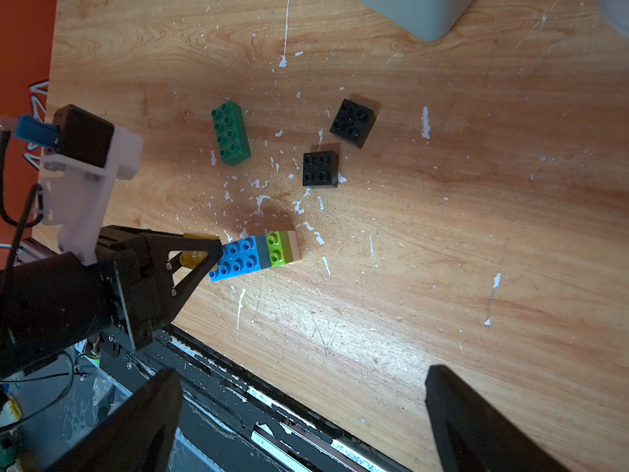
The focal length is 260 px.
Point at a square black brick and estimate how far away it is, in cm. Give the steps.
Position in the image: (319, 163)
Endpoints: (303, 168), (338, 169)
Size in pixels = √((338 - 303)² + (169 - 168)²) = 35 px
Real size ≈ 3.5 cm
Distance from the camera = focal length × real size / size in pixels = 260 × 3.5 / 35 = 26.0 cm
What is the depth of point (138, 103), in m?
0.420
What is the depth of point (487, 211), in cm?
22.1
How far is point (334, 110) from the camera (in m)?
0.279
